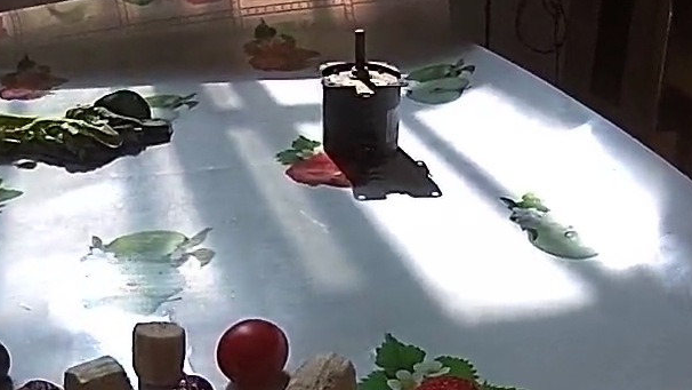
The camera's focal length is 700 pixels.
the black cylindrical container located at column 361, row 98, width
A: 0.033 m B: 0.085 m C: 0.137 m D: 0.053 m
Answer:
D: 0.053 m
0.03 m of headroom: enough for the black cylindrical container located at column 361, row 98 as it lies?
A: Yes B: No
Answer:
B: No
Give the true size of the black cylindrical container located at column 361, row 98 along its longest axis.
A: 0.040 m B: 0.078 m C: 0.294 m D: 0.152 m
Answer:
B: 0.078 m
